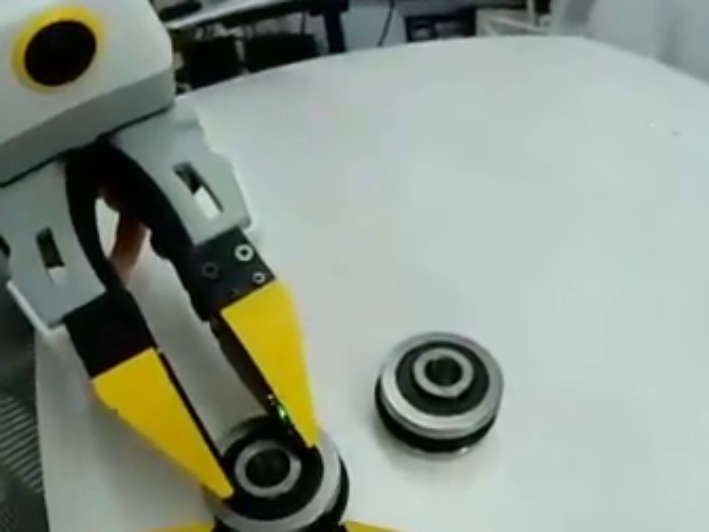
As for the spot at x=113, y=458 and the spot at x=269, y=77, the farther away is the spot at x=269, y=77.
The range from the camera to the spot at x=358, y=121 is 39cm.
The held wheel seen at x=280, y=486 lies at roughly 11cm from the camera.
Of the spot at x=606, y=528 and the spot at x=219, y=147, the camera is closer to the spot at x=606, y=528.
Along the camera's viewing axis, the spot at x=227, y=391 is 16cm out.
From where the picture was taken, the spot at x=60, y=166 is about 12cm away.
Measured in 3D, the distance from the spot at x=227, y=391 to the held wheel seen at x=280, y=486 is 6cm.
